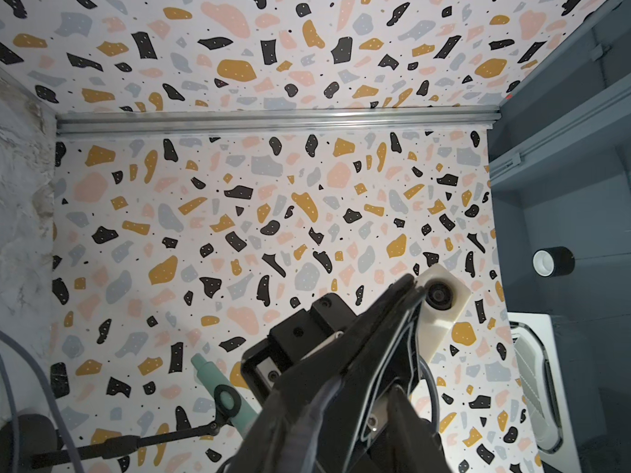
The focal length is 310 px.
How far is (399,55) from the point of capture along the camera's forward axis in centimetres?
54.9

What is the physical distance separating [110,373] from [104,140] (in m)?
0.42

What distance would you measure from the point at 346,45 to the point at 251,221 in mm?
364

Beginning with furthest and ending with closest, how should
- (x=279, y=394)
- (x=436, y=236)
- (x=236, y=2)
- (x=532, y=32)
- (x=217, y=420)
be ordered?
(x=436, y=236), (x=532, y=32), (x=217, y=420), (x=236, y=2), (x=279, y=394)

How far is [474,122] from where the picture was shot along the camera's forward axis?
763mm

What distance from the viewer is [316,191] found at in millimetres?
699

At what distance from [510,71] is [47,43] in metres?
0.81

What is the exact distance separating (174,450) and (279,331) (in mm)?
585

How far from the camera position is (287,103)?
2.128ft

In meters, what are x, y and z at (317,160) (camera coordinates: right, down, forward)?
(0.006, -0.162, 0.704)

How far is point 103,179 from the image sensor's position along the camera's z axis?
634 mm

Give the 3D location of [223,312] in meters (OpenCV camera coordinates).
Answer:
(-0.184, 0.144, 0.642)

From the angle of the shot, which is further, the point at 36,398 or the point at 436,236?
the point at 436,236

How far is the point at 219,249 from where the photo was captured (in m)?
0.65

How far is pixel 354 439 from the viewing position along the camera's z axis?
104 mm

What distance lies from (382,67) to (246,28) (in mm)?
253

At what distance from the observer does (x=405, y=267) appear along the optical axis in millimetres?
723

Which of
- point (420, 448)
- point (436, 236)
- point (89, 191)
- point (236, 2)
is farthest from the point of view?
point (436, 236)

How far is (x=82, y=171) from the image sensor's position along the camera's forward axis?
0.63m

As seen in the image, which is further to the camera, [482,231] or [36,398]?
[482,231]

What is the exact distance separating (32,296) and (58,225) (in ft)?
0.54

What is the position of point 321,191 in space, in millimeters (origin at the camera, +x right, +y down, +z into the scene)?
(17, -95, 701)

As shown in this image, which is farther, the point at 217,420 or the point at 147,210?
the point at 147,210
